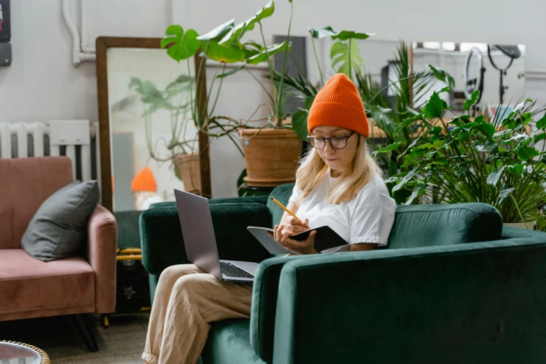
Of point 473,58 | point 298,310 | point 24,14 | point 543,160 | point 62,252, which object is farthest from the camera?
point 473,58

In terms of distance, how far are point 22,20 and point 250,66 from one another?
4.09 ft

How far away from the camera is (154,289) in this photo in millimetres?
2178

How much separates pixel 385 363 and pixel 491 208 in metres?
0.48

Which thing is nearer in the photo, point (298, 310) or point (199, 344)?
point (298, 310)

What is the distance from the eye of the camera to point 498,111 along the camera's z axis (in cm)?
193

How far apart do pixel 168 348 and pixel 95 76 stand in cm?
213

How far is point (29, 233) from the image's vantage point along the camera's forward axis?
2.70 meters

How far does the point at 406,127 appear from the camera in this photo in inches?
94.7

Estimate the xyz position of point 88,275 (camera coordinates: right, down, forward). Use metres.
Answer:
(-0.75, 0.38, 2.46)

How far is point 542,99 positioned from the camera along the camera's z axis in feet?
13.1

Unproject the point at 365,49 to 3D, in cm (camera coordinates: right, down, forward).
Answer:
(55, -79, 362)

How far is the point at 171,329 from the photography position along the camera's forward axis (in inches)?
61.7

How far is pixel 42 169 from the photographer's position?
9.61 ft

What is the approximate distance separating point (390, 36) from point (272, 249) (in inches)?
94.5

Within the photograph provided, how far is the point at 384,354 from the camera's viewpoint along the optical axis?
126 cm

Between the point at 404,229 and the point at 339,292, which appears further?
the point at 404,229

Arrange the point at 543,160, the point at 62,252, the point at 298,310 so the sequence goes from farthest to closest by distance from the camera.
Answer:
the point at 62,252
the point at 543,160
the point at 298,310

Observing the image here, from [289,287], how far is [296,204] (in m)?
0.78

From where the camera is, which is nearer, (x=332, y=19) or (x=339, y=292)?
(x=339, y=292)

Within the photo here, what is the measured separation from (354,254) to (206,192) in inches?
80.1

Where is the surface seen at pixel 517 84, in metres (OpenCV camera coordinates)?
(1.58, -0.63, 3.88)

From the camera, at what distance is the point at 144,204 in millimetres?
3201
